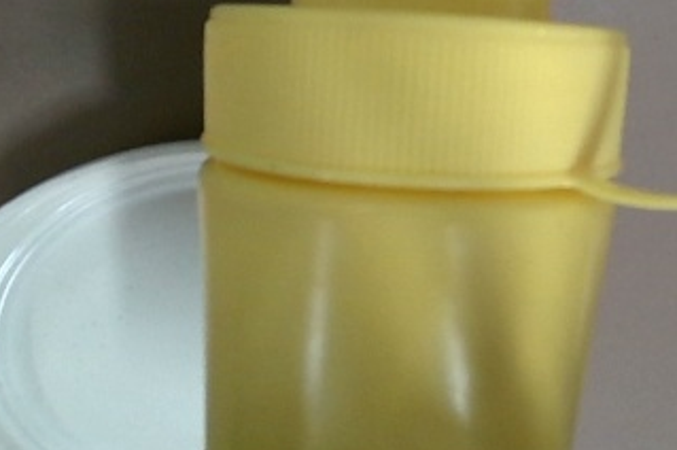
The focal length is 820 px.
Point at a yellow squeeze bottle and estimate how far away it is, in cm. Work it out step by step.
Location: (402, 240)
Edges: (202, 187), (592, 198)
Size in the image = √((592 - 202)² + (198 - 187)²) = 390 px
Physical size ≈ 4.0 cm
Distance from the camera = focal length · physical size / size in the image = 820 · 4.0 / 390 = 8.4 cm
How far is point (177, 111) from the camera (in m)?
0.25
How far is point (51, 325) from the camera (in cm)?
26.8
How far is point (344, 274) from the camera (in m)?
0.08
